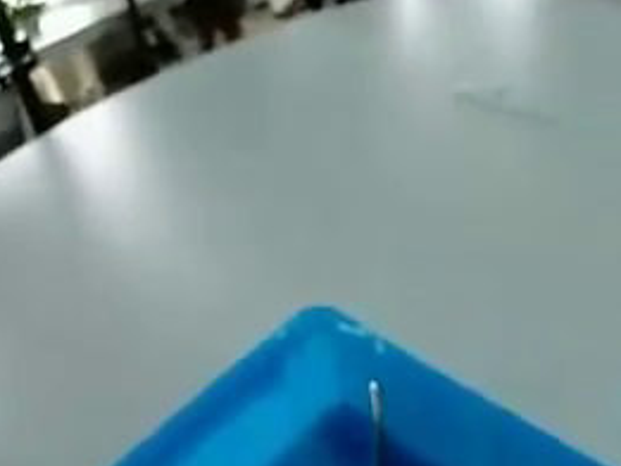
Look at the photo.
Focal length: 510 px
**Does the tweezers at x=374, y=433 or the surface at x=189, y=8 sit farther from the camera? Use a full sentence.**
Looking at the tweezers at x=374, y=433 and the surface at x=189, y=8, the one further back is the surface at x=189, y=8.

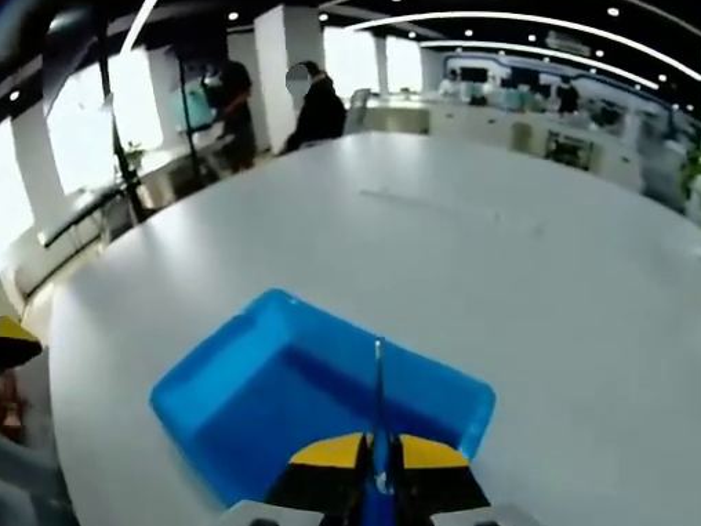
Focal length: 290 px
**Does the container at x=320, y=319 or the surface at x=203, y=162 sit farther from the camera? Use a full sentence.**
Looking at the container at x=320, y=319 and the surface at x=203, y=162, the one further back is the surface at x=203, y=162.

